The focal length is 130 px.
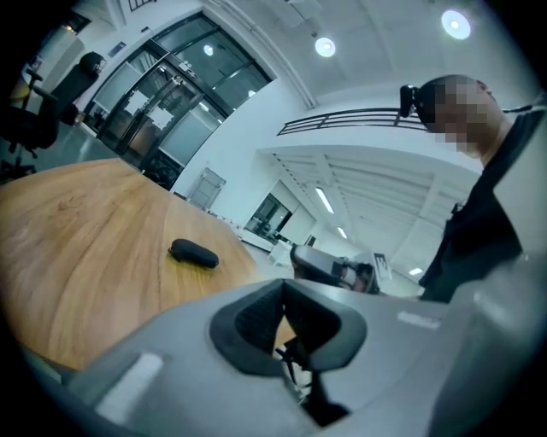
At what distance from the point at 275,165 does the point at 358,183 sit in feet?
7.460

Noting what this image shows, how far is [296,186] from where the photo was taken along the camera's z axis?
4198mm

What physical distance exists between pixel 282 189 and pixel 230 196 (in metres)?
1.850

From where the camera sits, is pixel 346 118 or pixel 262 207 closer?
pixel 346 118

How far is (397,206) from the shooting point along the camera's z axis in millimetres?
1738

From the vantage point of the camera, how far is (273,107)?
9.342ft

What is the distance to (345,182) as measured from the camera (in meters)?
2.338

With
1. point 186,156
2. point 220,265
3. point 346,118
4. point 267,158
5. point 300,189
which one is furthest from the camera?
point 300,189

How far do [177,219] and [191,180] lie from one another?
2634 millimetres

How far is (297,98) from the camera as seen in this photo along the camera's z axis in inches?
119.55

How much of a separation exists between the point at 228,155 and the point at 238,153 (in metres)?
0.260

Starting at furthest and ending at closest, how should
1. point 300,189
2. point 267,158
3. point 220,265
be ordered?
point 300,189
point 267,158
point 220,265

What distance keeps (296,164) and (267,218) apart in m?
2.225

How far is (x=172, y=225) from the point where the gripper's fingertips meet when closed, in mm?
526

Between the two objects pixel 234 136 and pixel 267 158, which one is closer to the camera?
pixel 234 136

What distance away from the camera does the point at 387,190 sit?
1689 mm

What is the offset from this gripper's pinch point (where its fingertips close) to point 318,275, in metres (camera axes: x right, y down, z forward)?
(0.051, 0.034, 0.068)

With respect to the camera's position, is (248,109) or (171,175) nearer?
(171,175)

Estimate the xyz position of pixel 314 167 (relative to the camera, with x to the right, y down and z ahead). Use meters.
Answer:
(0.784, -1.100, 2.722)

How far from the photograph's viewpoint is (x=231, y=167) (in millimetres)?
2880

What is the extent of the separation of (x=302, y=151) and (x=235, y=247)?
77.99 inches

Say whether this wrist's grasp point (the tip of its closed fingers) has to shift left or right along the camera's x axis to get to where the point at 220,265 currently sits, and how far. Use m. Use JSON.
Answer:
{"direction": "left", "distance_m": 0.223}

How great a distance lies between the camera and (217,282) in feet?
1.134

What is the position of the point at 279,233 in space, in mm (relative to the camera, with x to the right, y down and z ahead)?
(40, 648, 4986)

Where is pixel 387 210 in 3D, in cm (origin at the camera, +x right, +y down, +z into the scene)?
(205.2, -12.3, 201.6)

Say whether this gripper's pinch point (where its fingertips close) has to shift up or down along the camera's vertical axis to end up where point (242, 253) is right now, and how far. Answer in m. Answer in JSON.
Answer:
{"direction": "down", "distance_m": 0.148}

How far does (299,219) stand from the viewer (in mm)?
5256
